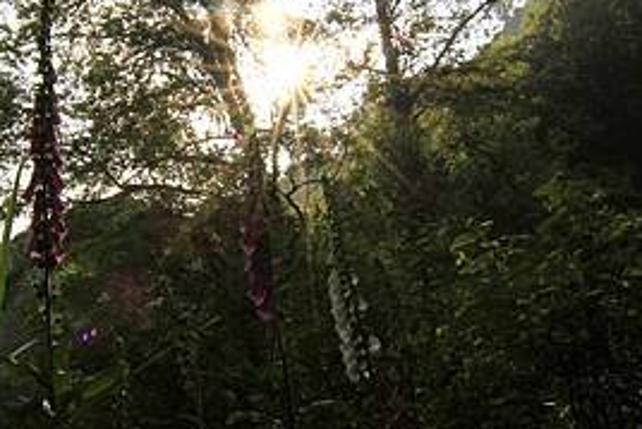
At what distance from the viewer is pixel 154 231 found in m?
13.7

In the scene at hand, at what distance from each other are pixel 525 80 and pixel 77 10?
12.3 meters

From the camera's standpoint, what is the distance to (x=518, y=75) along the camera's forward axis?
1859cm

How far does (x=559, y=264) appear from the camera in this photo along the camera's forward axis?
170 inches

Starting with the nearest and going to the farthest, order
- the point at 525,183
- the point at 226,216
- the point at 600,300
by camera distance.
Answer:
1. the point at 600,300
2. the point at 226,216
3. the point at 525,183

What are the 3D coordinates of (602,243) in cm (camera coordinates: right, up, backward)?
(130, -13, -434)

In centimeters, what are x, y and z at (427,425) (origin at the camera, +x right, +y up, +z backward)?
(49, -99, -426)

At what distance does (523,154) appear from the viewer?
2130 cm

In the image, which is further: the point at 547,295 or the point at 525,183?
the point at 525,183

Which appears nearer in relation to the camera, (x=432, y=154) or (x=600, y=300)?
(x=600, y=300)

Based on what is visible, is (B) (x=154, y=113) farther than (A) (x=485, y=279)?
Yes

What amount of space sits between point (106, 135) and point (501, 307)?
1269 centimetres

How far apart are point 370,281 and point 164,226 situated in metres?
9.57

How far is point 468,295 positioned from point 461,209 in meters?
14.2

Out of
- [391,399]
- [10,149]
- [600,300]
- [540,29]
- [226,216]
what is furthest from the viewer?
[540,29]

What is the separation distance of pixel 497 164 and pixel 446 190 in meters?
1.95

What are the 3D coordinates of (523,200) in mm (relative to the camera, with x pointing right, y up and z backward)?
(4420, 334, -20230)

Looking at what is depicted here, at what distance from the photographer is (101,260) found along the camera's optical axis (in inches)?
537

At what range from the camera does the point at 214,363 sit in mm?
3948

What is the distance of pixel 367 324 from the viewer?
2847 mm

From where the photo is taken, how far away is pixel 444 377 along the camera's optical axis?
4.37 metres

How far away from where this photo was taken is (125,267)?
1253 cm

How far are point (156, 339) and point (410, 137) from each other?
11.8 meters
